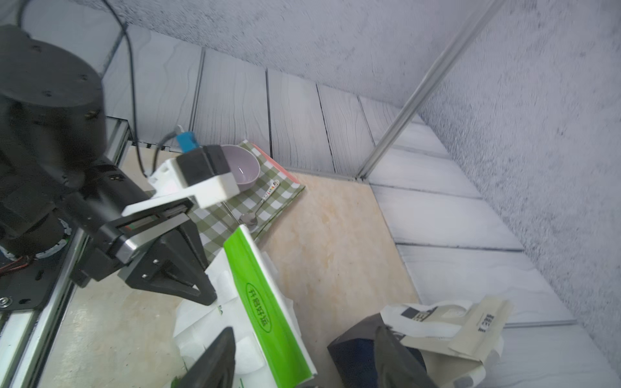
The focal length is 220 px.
Query: Give me the side offset to the spoon, measured from the fingertips. Answer in mm. Return JSON. Count right as positive.
Result: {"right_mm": -130}
Query: How far ahead, along the approach direction, is the spoon from the gripper fingers, in mm? Return JSON.
Result: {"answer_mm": 355}
